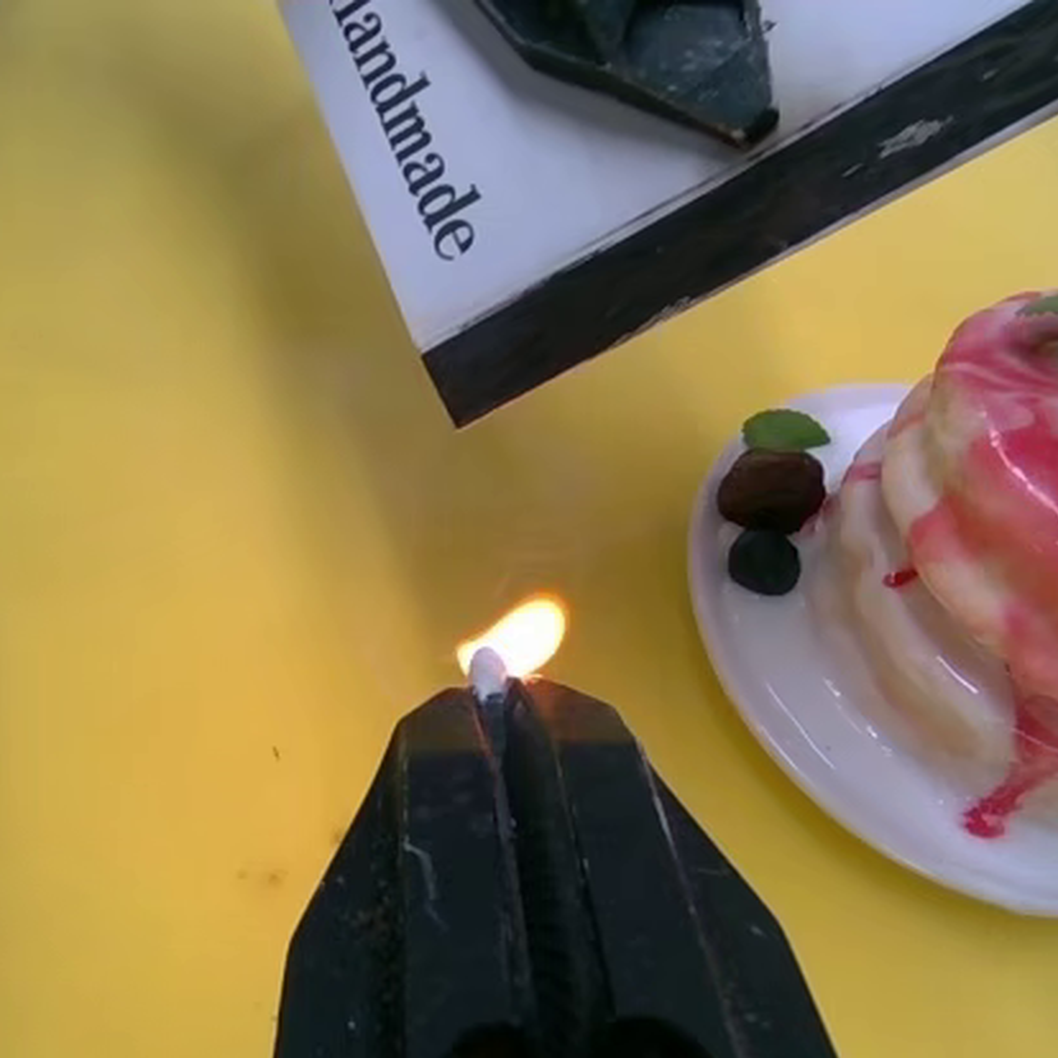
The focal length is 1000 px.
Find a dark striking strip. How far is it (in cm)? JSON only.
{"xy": [1010, 70], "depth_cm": 10.8}
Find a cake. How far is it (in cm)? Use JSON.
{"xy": [1020, 586], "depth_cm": 15.4}
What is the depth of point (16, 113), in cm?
26.5
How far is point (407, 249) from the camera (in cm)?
13.3
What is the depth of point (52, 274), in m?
0.235
